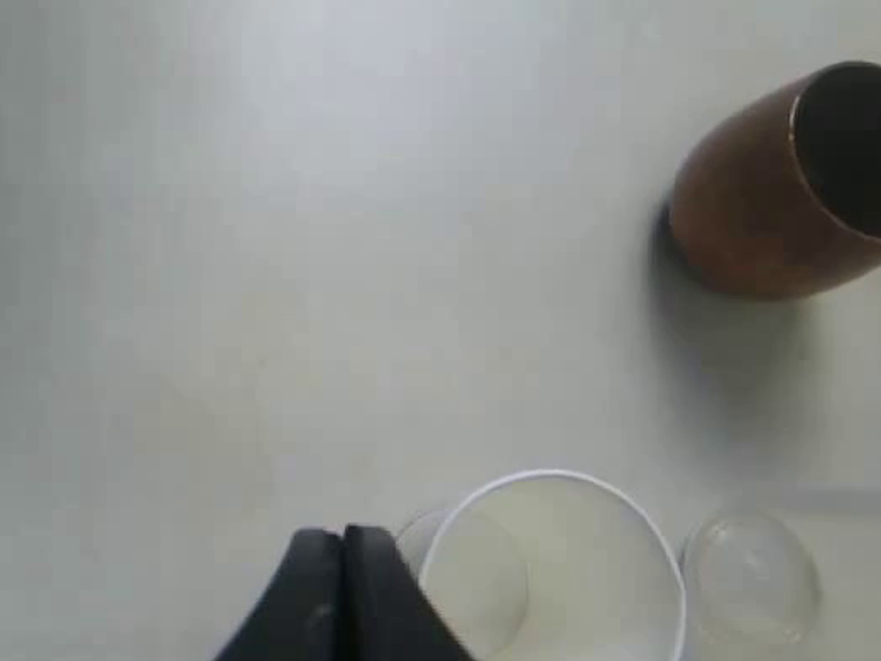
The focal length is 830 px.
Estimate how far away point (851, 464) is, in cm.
34.3
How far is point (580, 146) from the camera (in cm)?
35.1
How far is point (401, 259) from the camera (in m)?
0.326
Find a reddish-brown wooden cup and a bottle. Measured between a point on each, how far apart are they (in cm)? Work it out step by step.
Reddish-brown wooden cup: pixel (782, 183), depth ≈ 27.8 cm
Bottle: pixel (751, 579), depth ≈ 32.5 cm
Gap in the image plane ≈ 14.3 cm
Depth gap = 32.5 − 27.8 = 4.7 cm
Total distance = √(gap in the image plane² + depth gap²) = √(14.3² + 4.7²) = 15.1 cm
